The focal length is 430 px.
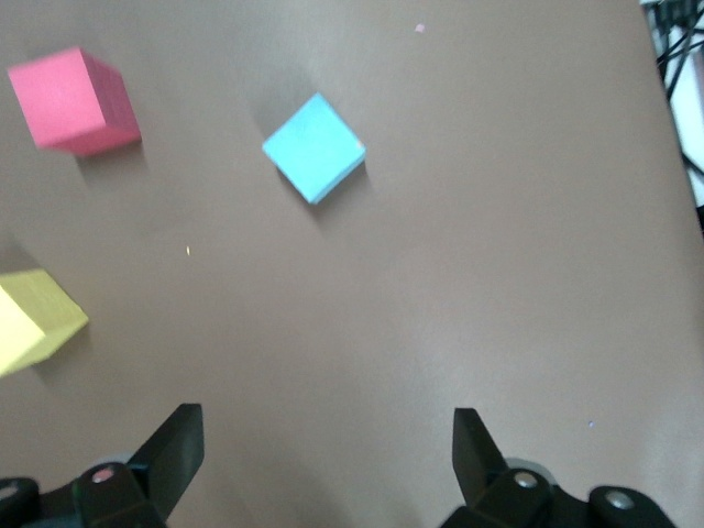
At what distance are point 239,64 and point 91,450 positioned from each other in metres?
0.408

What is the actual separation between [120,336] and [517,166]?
1.367 feet

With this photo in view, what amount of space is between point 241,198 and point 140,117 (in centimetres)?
11.7

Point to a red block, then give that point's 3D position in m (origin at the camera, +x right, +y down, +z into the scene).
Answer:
(75, 99), at (-0.217, -0.131, 0.328)

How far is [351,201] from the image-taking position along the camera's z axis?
0.402 m

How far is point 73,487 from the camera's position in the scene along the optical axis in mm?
101

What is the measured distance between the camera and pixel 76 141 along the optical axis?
34.5 cm

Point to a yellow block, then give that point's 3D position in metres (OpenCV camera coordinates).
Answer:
(34, 319), at (-0.269, 0.043, 0.354)

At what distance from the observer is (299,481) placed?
0.441 meters

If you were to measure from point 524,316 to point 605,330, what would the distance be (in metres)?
0.085

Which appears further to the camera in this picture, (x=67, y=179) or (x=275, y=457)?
(x=275, y=457)

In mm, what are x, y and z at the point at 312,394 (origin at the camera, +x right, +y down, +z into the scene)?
(-43, 126, 428)

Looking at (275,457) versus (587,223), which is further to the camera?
(275,457)

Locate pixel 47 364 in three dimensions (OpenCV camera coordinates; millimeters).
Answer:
(-305, 95, 418)

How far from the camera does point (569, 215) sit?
0.407 meters

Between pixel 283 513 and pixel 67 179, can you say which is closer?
pixel 67 179

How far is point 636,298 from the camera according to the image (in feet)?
1.378

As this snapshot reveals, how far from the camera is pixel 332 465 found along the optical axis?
439 millimetres

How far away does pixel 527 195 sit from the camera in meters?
0.404
